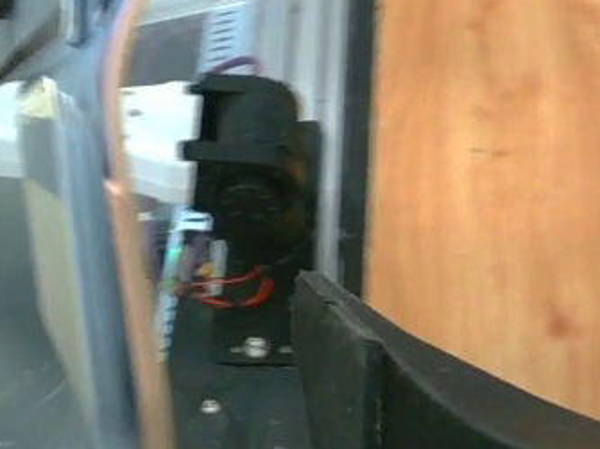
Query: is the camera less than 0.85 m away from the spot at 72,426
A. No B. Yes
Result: B
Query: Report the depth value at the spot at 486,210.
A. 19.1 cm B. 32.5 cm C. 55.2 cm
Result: C
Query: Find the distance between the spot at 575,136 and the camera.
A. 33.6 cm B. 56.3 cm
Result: B
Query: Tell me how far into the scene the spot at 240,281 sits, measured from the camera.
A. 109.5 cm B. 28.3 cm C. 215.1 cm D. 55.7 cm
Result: D
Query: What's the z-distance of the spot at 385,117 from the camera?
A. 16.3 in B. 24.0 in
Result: B
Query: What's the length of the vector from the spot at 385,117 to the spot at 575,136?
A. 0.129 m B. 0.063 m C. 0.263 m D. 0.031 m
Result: A
